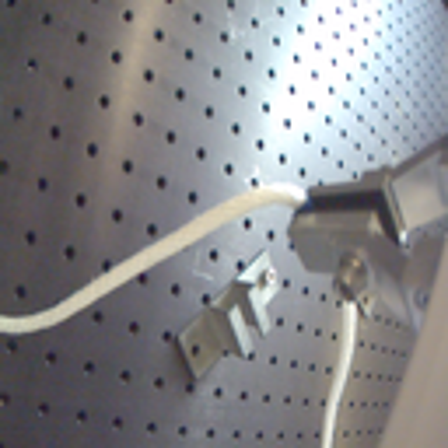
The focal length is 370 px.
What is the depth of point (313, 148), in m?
0.319
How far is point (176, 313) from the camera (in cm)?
24.2
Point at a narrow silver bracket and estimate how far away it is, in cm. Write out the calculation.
Location: (222, 327)
Opposite edges: (190, 367), (274, 283)
Span in pixels = sqrt((274 - 190)^2 + (367 - 283)^2) = 119 px
True span ≈ 8.3 cm
Depth = focal length * true span / span in pixels = 370 * 8.3 / 119 = 25.8 cm
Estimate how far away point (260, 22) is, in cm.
28.7
